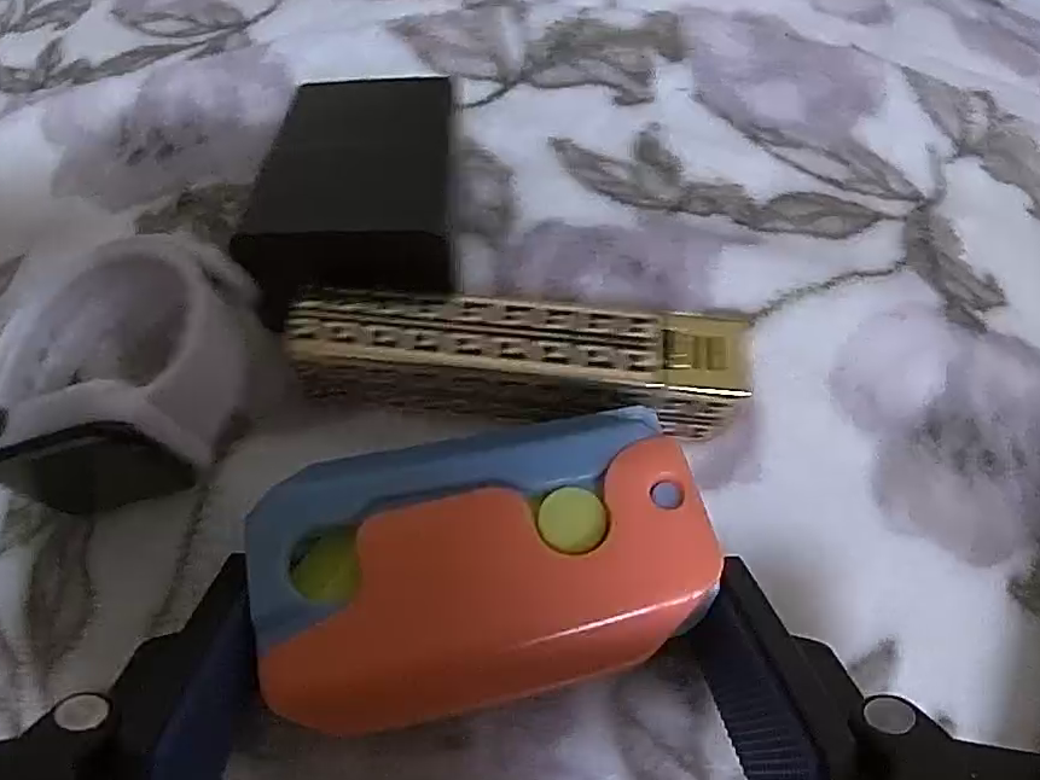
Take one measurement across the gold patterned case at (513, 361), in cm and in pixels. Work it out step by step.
Actual size ≈ 7.8 cm
Edge pixels: (284, 344), (749, 379)
Apparent size = √((749 − 284)² + (379 − 344)²) = 466 px
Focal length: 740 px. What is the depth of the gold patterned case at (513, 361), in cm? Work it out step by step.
Distance from the camera = focal length × actual size ÷ apparent size = 740 × 7.8 ÷ 466 = 12.4 cm
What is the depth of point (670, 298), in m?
0.14
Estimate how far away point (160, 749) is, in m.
0.07
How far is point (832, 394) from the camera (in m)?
0.13
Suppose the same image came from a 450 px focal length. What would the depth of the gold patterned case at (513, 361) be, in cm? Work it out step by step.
Distance from the camera = focal length × actual size ÷ apparent size = 450 × 7.8 ÷ 466 = 7.5 cm
